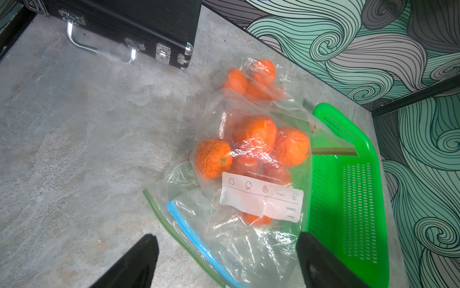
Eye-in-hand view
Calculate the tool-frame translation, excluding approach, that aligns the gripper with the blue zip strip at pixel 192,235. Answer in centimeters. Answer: Left: 5.3 centimetres, down: 13.5 centimetres.
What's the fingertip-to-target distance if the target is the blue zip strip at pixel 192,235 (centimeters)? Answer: 17.6 centimetres.
